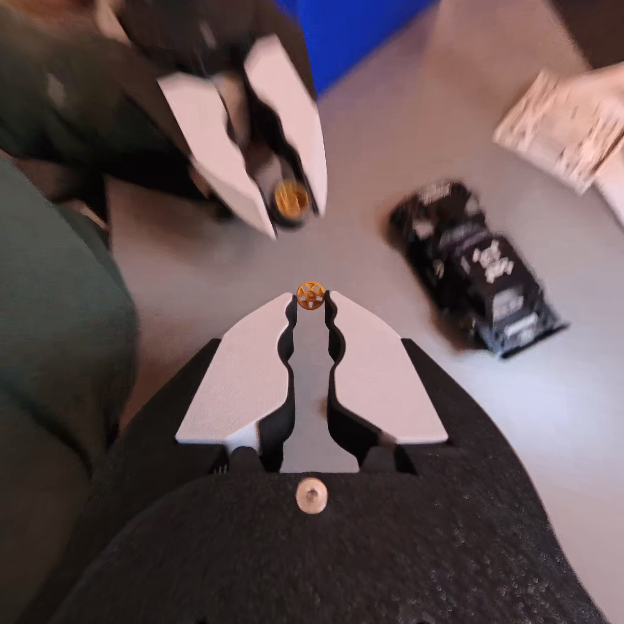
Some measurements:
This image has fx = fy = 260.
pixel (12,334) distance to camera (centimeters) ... 16.3
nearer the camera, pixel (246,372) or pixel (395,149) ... pixel (246,372)
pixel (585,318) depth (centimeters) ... 23.9
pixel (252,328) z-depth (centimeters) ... 10.1
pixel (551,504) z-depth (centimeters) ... 20.4
